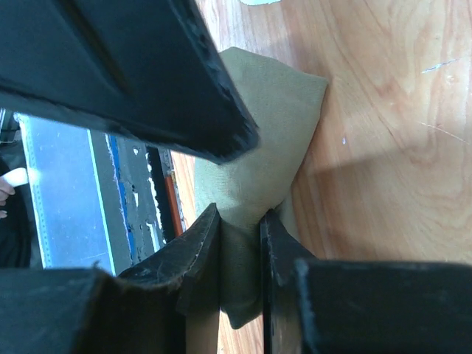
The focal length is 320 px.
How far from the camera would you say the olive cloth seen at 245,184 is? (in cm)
12.5
